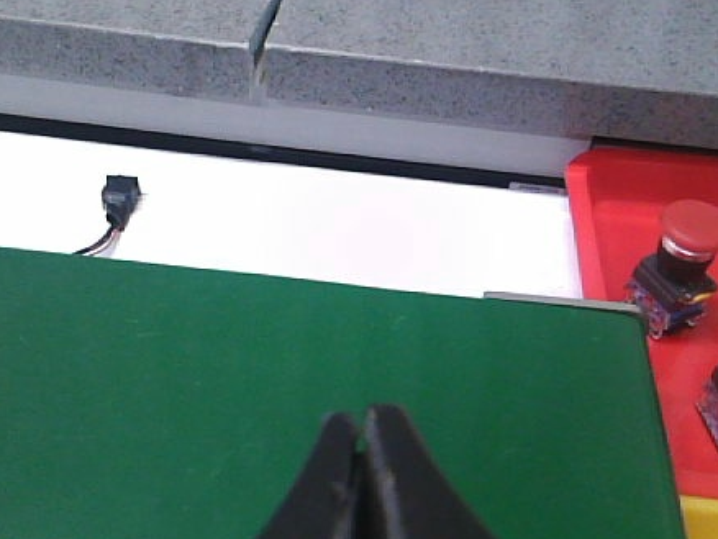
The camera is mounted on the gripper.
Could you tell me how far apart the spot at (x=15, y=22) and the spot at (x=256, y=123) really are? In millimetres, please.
About 161 mm.
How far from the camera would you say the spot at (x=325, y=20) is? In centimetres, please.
About 52.1 cm.
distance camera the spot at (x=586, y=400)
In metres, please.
About 0.352 m.
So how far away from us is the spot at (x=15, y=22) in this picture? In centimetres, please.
About 50.1 cm.
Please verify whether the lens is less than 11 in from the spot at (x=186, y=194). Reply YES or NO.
NO.
